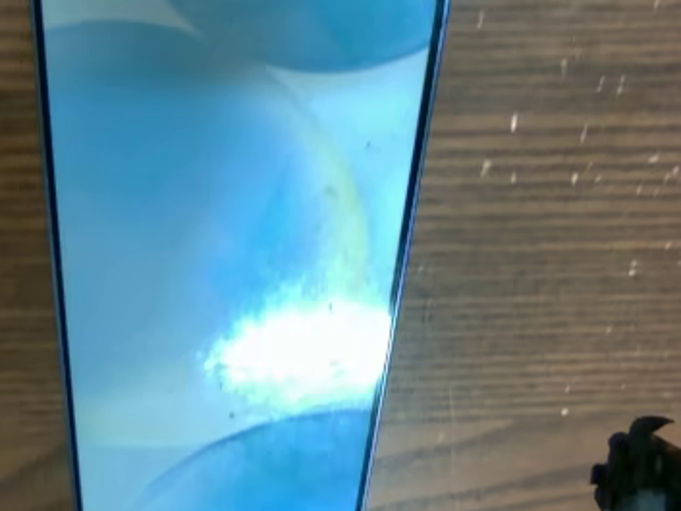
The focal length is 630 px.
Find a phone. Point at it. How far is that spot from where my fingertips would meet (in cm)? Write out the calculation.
Where the fingertips would meet: pixel (261, 469), depth ≈ 9.5 cm
Phone: pixel (242, 47), depth ≈ 11.4 cm
Forward = object depth - fingertip depth = 11.4 - 9.5 = 1.9 cm
Right of the fingertips ≈ -0.4 cm
Down from the fingertips ≈ -7.0 cm
Total distance = √(forward² + right² + down²) = √(1.9² + (-0.4)² + (-7.0)²) = 7.3 cm
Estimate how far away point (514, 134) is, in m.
0.133
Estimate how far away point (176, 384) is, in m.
0.146
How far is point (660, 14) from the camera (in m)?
0.123
